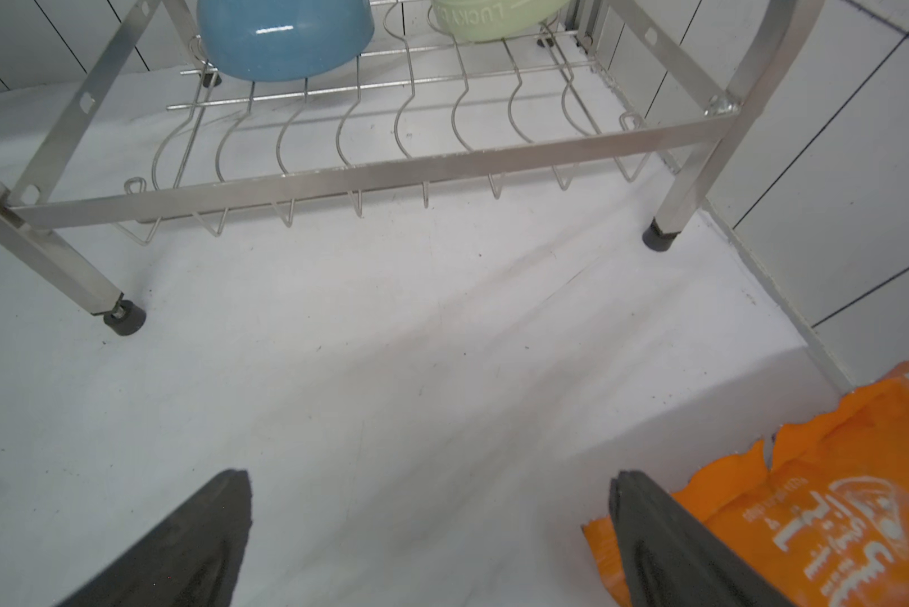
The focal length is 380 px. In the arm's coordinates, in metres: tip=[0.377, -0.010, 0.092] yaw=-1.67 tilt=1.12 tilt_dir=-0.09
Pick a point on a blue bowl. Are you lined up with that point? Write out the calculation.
Blue bowl: at (284, 13)
Where the gripper would land if lowered vertically: (438, 528)
Offset right in the image ≈ -0.089 m
Offset up in the image ≈ 0.232 m
Image right, in the arm's axes = (cos(yaw), sin(yaw)) = (cos(-1.67), sin(-1.67)) = (-0.099, -0.995)
Image up, in the arm's axes = (-sin(yaw), cos(yaw)) = (0.995, -0.099)
Move = offset right × image right + offset up × image up = -0.089 × (-0.099, -0.995) + 0.232 × (0.995, -0.099) = (0.240, 0.066) m
New position = tip + move = (0.377, -0.010) + (0.240, 0.066) = (0.617, 0.056) m
Distance to move = √(0.240² + 0.066²) = 0.249 m
Lined up (within 0.02 m)? 0.249 ≥ 0.02, so no
